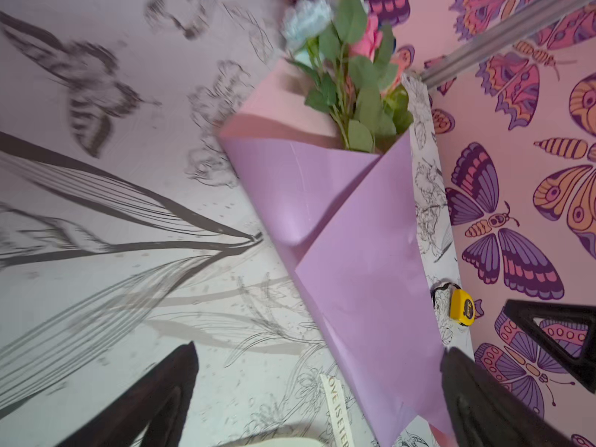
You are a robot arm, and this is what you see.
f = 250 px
So in this frame, is the gripper off to the left or the right of the cream printed ribbon at 335,402?
Options: right | left
left
Quick check: is the fake flowers at 353,77 on the right side of the gripper?
Options: No | Yes
Yes
Take the cream printed ribbon at 335,402 as the reference point: in the frame, is the fake flowers at 353,77 up or down from it?
Options: down | up
up
